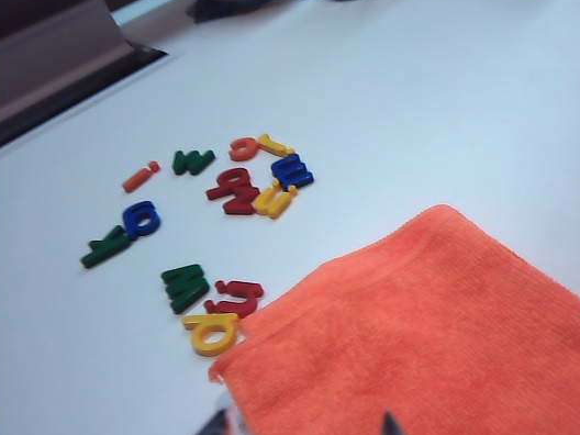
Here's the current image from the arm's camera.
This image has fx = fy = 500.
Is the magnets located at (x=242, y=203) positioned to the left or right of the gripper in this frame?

I'd say left.

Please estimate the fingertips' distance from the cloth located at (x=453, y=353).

Around 13.3 centimetres to the cloth located at (x=453, y=353).

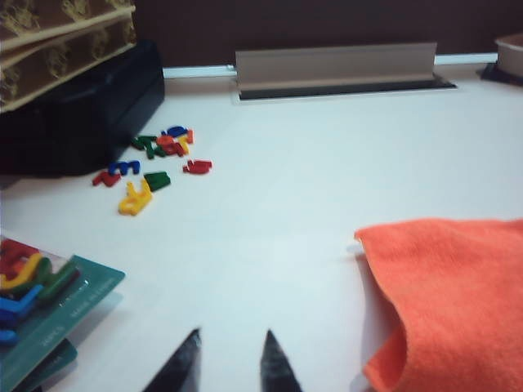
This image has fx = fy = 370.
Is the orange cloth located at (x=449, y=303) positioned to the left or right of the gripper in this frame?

I'd say right.

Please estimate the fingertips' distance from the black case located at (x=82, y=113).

Around 35.8 centimetres to the black case located at (x=82, y=113).

